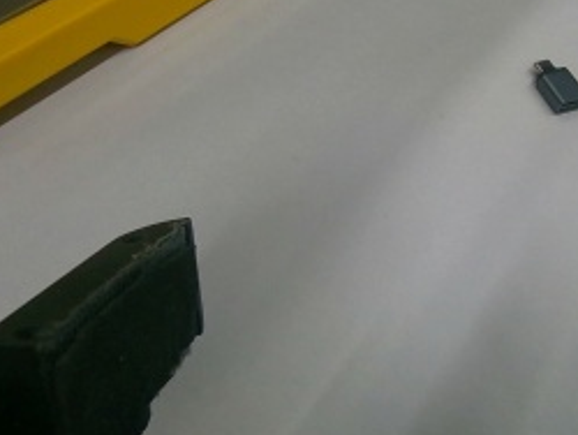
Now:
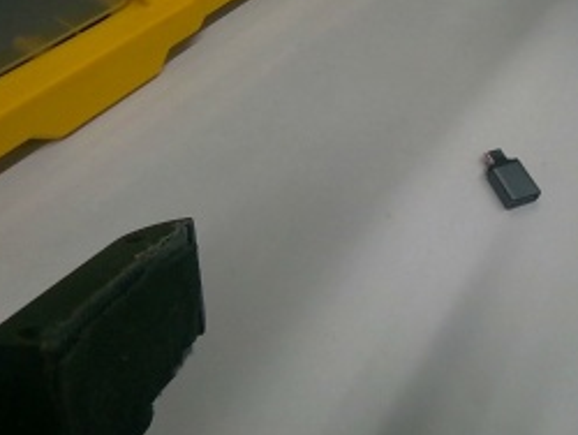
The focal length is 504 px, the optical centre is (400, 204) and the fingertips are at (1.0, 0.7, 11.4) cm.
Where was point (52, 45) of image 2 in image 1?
out of view
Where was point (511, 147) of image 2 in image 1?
[560, 56]
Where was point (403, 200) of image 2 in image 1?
[455, 103]
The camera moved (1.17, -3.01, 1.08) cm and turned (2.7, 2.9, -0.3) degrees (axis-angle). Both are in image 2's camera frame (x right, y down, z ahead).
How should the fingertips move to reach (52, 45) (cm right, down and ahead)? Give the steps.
Same point in image 1: out of view, so can't triangulate
Estimated depth ≈ 18.5 cm
Right of the camera = (x - centre x) * depth / focal length = (52 - 400) * 18.5 / 504 = -12.8 cm
Down from the camera = (y - centre y) * depth / focal length = (45 - 204) * 18.5 / 504 = -5.8 cm
From the fingertips = (right, down, depth) - fingertips = (-12.8, -5.8, 18.5) - (1.0, 0.7, 11.4) = (-13.8, -6.5, 7.1) cm
Would the fingertips close on that exact spot? no
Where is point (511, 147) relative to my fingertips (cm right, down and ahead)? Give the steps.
Same point in image 1: (560, 56)
Lens distortion: small
Without the rotation = (560, 56) rotated by (-2.7, -2.9, 0.3) degrees = (531, 84)
Shift in y = 84 - 147 = -63 px
Pixels from centre = 84 - 204 = -120 px
Depth = (focal length * move down - pixels from centre * move ahead) / shift = (504 * (-3.01) - (-120) * 1.08) / (-63) = (-1517.04 - (-129.6)) / (-63) = -1387.44 / (-63) = 22.0 cm
Right of the camera = (x - centre x) * depth / focal length = (511 - 400) * 22.0 / 504 = 4.8 cm
Down from the camera = (y - centre y) * depth / focal length = (147 - 204) * 22.0 / 504 = -2.5 cm
From the fingertips = (right, down, depth) - fingertips = (4.8, -2.5, 22.0) - (1.0, 0.7, 11.4) = (3.8, -3.2, 10.6) cm
Would the fingertips close on that exact spot? no
